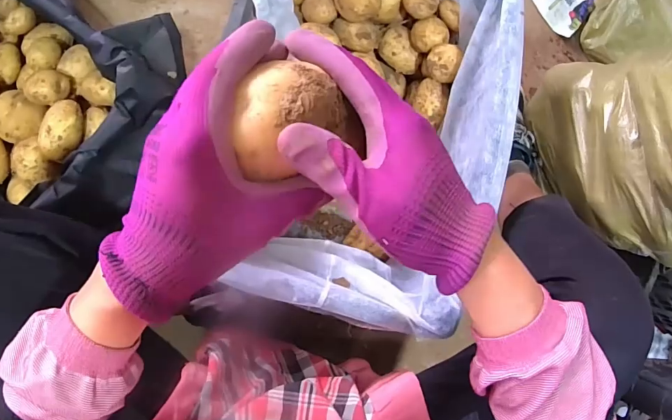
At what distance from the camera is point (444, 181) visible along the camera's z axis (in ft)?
0.716

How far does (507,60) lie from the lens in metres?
0.467

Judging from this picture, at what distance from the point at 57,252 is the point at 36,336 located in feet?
0.302

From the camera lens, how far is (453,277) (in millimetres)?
223

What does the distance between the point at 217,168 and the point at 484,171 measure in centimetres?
34.5

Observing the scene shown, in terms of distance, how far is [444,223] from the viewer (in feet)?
0.708

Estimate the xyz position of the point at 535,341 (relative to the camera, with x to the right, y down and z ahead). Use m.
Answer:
(0.121, 0.071, 0.224)

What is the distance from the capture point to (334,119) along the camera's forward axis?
0.750ft

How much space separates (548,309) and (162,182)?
0.230m

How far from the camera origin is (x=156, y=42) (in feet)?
1.477

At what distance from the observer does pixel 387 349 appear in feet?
2.387

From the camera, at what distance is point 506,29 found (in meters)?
0.468

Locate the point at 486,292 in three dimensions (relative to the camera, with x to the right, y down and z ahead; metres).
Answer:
(0.087, 0.044, 0.231)

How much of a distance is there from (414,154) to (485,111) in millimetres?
318

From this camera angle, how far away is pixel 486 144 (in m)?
0.467

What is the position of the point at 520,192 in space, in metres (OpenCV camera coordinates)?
(0.259, -0.028, 0.560)

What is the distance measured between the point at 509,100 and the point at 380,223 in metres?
0.342
